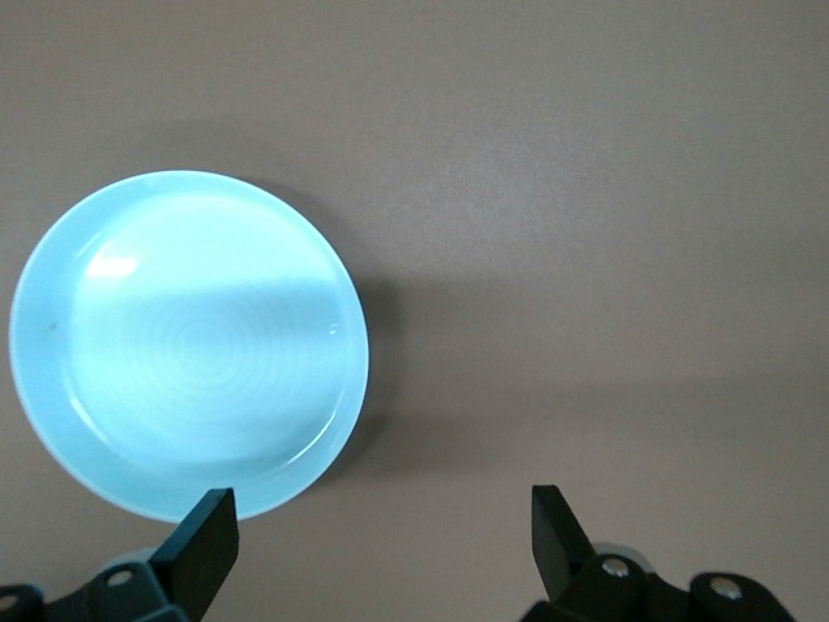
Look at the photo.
how far should the hand go to the side and up or down to be in front of the pale blue plate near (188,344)
I need it in inches. Count right and up as positive.
[-5, 1]

